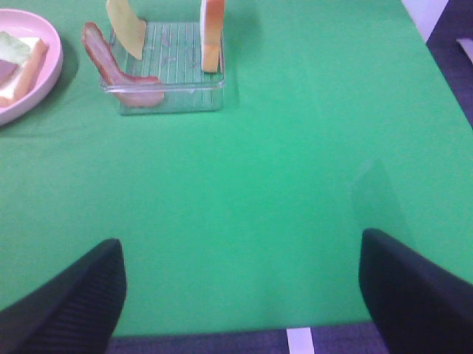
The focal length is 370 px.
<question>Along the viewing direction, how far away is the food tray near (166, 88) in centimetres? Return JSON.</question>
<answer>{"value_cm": 39.8}</answer>
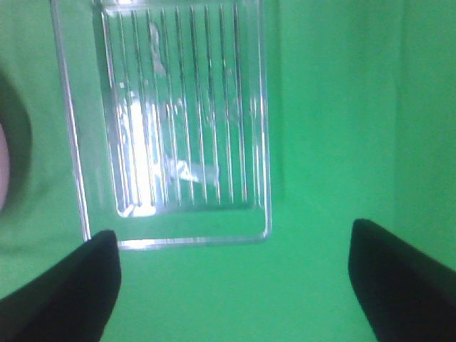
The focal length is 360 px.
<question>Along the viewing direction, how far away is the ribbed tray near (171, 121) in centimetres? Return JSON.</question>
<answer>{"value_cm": 29.2}</answer>
